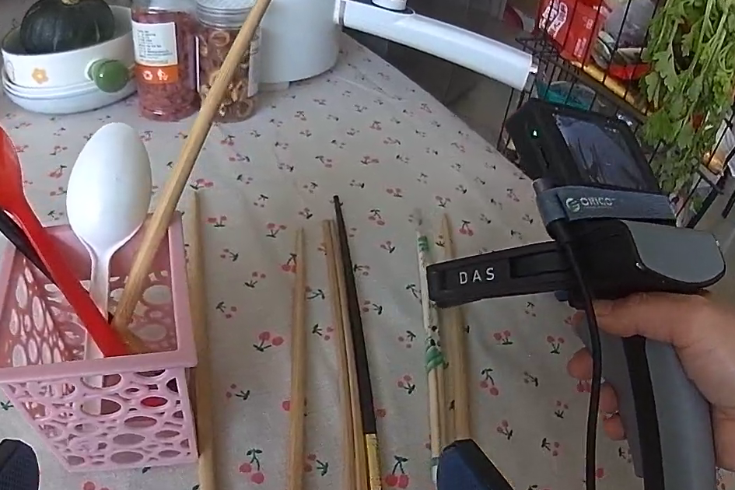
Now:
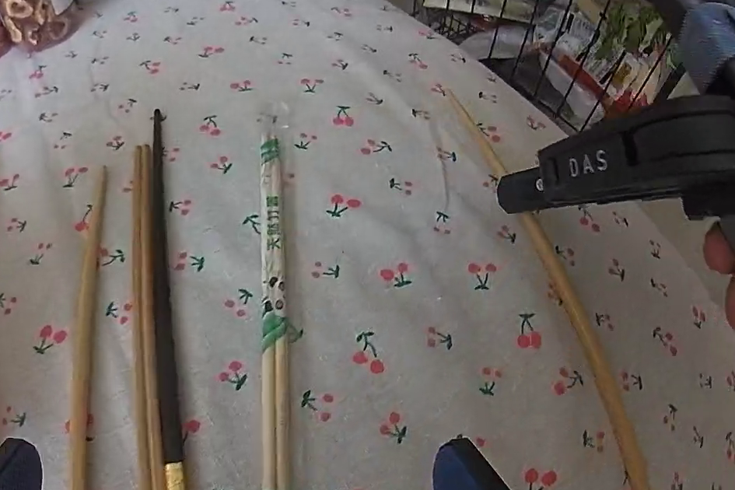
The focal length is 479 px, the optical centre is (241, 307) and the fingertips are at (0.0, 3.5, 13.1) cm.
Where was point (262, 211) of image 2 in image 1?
[421, 282]
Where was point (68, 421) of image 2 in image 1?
[286, 400]
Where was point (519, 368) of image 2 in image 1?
[578, 404]
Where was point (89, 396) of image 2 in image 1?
[305, 385]
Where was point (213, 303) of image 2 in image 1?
[390, 337]
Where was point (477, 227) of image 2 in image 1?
[552, 315]
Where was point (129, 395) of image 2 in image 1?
[334, 387]
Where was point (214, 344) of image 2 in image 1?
[392, 363]
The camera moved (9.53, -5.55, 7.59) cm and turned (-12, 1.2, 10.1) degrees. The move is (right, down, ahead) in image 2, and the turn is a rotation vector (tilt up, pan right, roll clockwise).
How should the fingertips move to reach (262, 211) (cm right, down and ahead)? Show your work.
In image 1: (421, 282)
Lens distortion: too large to triangulate
Depth ≈ 22.6 cm
Right of the camera = (x - centre x) · depth / focal length = (262 - 241) · 22.6 / 479 = 1.0 cm
Down from the camera = (y - centre y) · depth / focal length = (211 - 307) · 22.6 / 479 = -4.5 cm
Offset = (right, down, depth) - fingertips = (1.0, -4.5, 22.6) - (0.0, 3.5, 13.1) = (1.0, -8.0, 9.5) cm
Would closing now pinch that exact spot? no
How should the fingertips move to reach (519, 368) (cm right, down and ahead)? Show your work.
In image 1: (578, 404)
Lens distortion: large, but it has little effect on this depth
Corrected for the turn = (578, 404) rotated by (12, -1.2, -10.1) degrees = (564, 244)
Disparity in y = 244 - 368 = -124 px
Pixels from centre = 244 - 307 = -63 px
Depth = (focal length · move down - pixels from centre · move ahead) / disparity = (479 · (-5.55) - (-63) · 7.59) / (-124) = (-2658.45 - (-478.17)) / (-124) = -2180.28 / (-124) = 17.6 cm
Right of the camera ≈ 11.7 cm
Down from the camera ≈ 2.6 cm
Offset = (right, down, depth) - fingertips = (11.7, 2.6, 17.6) - (0.0, 3.5, 13.1) = (11.7, -0.9, 4.5) cm
Would closing now pinch that exact spot? no
